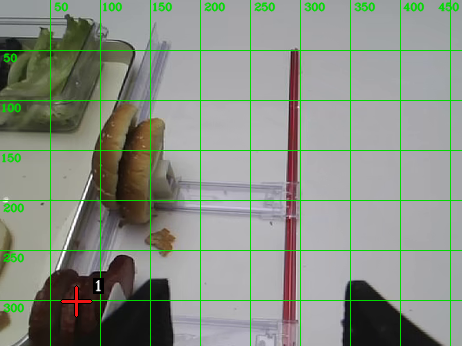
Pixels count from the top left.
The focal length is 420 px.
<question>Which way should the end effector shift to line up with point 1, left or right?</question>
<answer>Left.</answer>
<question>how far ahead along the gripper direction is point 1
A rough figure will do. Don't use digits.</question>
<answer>Fourteen centimetres.</answer>
